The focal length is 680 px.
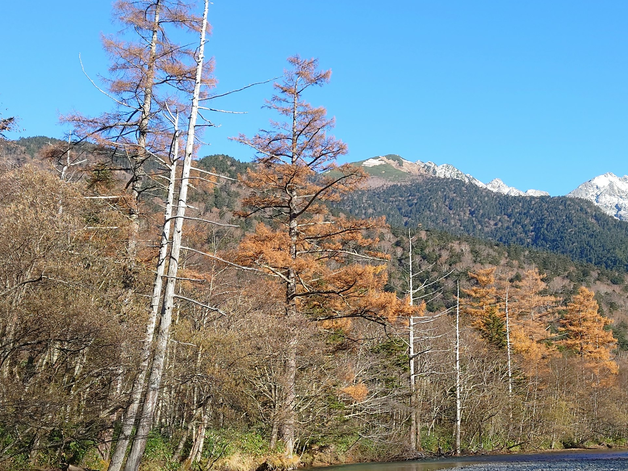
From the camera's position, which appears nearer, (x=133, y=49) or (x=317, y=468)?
(x=133, y=49)

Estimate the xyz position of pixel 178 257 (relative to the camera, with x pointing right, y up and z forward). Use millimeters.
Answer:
(-3300, -564, 17249)

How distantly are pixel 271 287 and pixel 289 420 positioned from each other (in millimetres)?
5588

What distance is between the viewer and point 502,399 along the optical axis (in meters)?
36.7

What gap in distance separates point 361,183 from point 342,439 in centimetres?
1047

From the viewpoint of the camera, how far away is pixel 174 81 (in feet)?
60.5

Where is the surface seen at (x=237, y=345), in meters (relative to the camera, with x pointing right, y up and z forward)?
(-2.25, -3.31, 20.63)

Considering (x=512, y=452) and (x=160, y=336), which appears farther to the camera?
(x=512, y=452)

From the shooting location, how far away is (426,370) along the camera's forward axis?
33.6 meters

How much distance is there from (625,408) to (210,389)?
35573mm

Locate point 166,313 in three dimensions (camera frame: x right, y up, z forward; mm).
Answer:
(-3413, -1864, 16368)

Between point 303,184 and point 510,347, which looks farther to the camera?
point 510,347

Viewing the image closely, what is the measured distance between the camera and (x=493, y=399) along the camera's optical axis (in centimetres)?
3635

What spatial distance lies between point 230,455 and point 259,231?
895cm

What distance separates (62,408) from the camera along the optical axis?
50.4 feet

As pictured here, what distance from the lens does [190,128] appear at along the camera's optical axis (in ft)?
58.8

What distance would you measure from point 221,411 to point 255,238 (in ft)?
24.8

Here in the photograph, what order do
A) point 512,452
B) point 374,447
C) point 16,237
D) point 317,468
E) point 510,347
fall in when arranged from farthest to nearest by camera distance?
point 510,347 > point 512,452 > point 374,447 > point 317,468 > point 16,237

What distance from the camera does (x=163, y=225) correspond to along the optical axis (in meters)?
18.3

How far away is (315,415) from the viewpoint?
2502 centimetres

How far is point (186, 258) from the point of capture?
28.0m

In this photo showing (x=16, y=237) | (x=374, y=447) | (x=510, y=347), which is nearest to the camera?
(x=16, y=237)

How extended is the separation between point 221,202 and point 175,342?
203 ft
